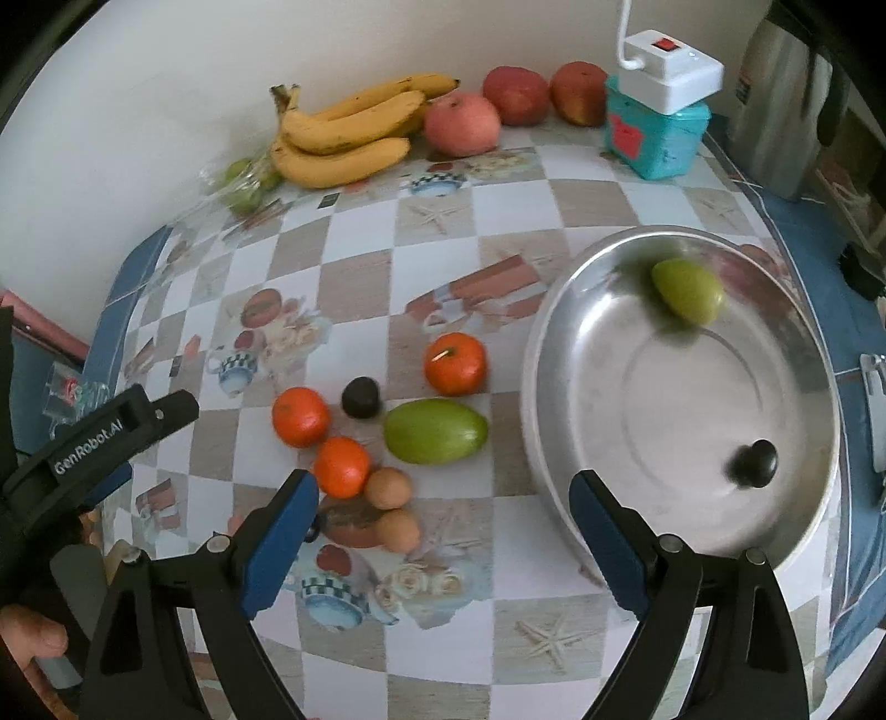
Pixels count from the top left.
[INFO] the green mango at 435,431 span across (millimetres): 35
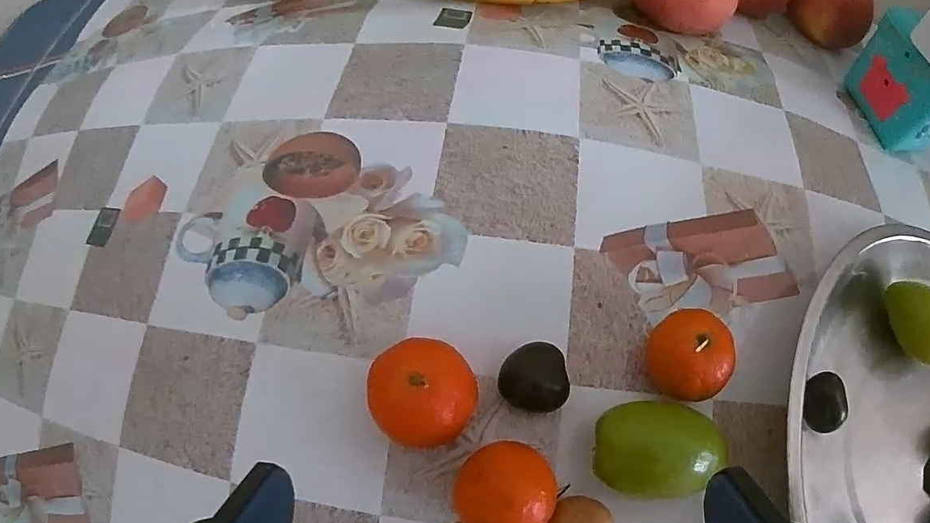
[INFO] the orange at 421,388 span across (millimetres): 39
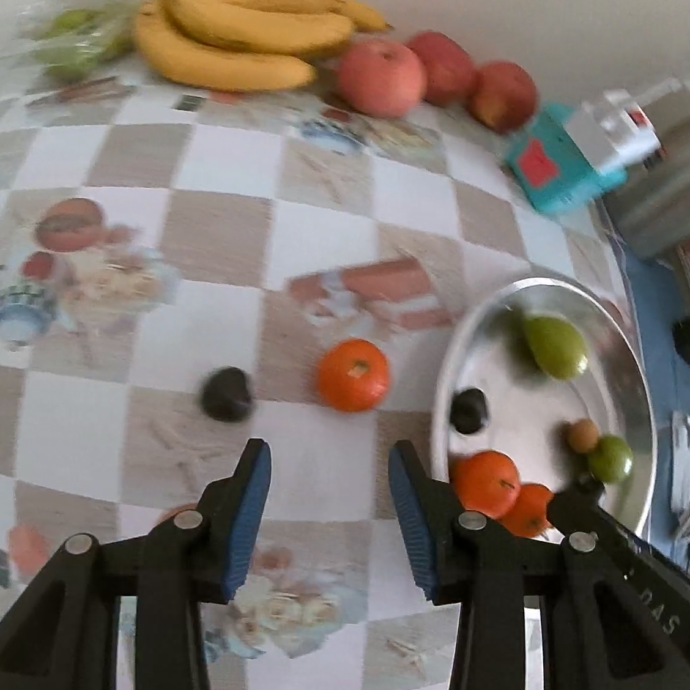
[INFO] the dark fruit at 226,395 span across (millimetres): 24
